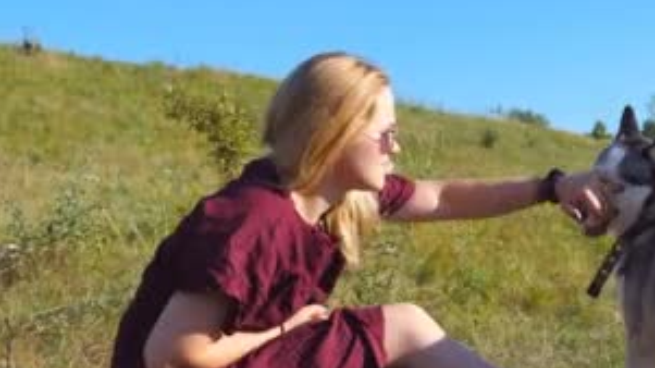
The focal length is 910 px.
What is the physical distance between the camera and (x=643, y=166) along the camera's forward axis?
3357 millimetres

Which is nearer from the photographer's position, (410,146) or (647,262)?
(647,262)

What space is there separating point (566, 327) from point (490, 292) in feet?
2.16

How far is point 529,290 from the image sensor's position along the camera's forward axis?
19.3ft

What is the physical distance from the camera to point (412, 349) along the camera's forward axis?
3140mm

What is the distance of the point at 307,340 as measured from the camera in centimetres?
315

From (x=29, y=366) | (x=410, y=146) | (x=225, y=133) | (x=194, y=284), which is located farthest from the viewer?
(x=410, y=146)

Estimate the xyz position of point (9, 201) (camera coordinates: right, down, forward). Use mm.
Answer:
(-2540, 158, 7774)

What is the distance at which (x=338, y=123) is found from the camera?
2.91 metres

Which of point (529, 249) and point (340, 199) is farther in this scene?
point (529, 249)

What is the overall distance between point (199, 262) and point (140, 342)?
53 centimetres

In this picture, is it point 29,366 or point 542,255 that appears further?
point 542,255

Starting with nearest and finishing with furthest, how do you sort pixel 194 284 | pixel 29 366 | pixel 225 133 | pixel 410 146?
pixel 194 284, pixel 29 366, pixel 225 133, pixel 410 146

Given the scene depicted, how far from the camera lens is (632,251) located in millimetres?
3203

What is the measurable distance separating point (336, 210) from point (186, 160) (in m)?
9.26

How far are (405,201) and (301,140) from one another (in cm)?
88

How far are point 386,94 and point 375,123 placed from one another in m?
0.12

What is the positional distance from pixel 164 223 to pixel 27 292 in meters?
1.68

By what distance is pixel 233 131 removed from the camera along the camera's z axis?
5997 millimetres

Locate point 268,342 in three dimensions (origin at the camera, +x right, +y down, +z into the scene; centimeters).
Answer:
(-20, 55, 314)

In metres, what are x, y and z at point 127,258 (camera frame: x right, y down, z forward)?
(-1.33, 0.51, 6.34)

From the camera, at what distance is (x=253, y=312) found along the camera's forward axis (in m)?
2.90

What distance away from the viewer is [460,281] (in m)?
5.98
